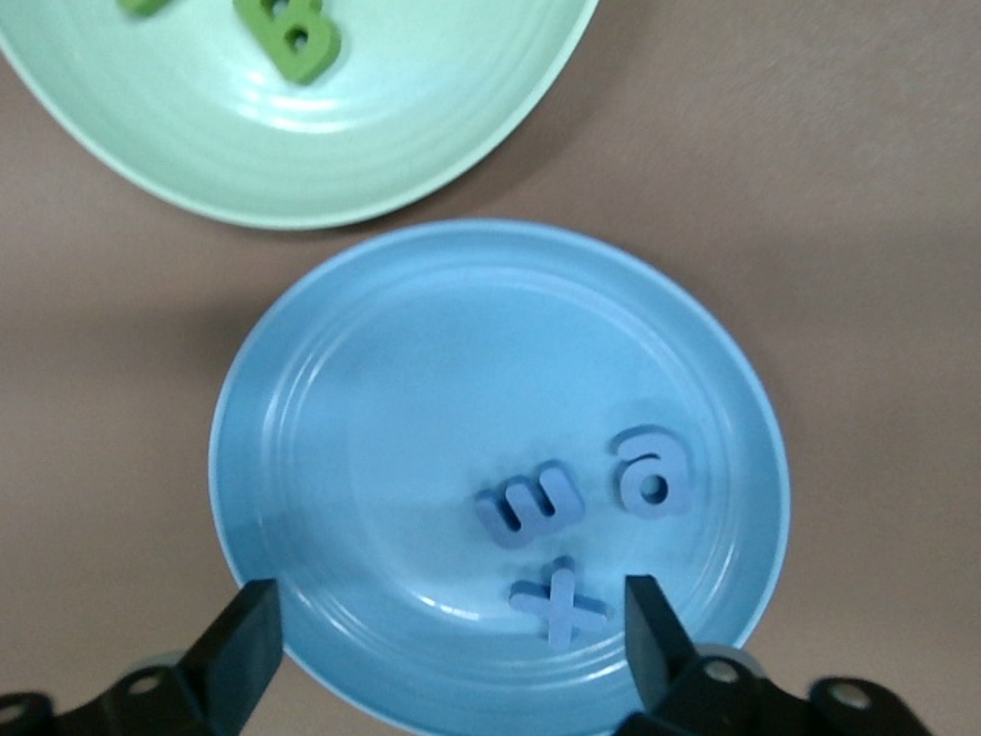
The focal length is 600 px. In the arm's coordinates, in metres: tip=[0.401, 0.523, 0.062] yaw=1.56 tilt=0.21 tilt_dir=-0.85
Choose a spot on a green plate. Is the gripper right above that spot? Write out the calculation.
Green plate: at (172, 92)
Spot straight below the gripper: (488, 489)
Offset right in the image ≈ -0.104 m
Offset up in the image ≈ 0.140 m
Image right, in the arm's axes = (cos(yaw), sin(yaw)) = (cos(1.56), sin(1.56)) = (0.011, 1.000)
Image up, in the arm's axes = (-sin(yaw), cos(yaw)) = (-1.000, 0.011)
Move = offset right × image right + offset up × image up = -0.104 × (0.011, 1.000) + 0.140 × (-1.000, 0.011) = (-0.141, -0.102) m
New position = tip + move = (0.401, 0.523) + (-0.141, -0.102) = (0.260, 0.421) m
Distance to move = √((-0.141)² + (-0.102)²) = 0.174 m
Lined up (within 0.02 m)? 0.174 ≥ 0.02, so no
